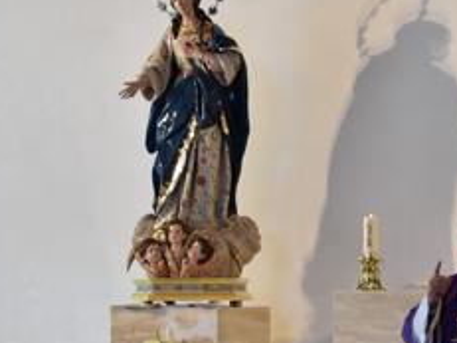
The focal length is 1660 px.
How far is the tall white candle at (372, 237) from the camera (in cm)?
1164.8
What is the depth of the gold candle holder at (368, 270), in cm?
1142.2
